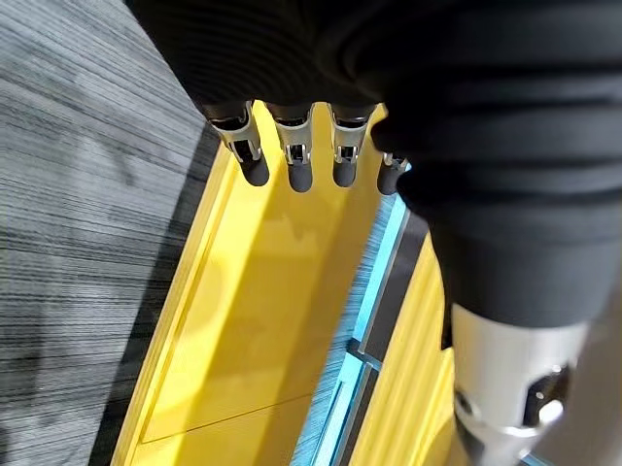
> How far into the scene is the surface at [51, 143], counting from the camera (cm)?
35.2 centimeters
> I want to know how far the surface at [247, 176] is from the camera. Answer in cm.
15.8 centimeters
> Which is more close to camera, the surface at [222, 50] or the surface at [249, 438]?
the surface at [222, 50]
> Give the depth of the surface at [190, 322] relative to the camera. Answer in cm.
37.4 centimeters
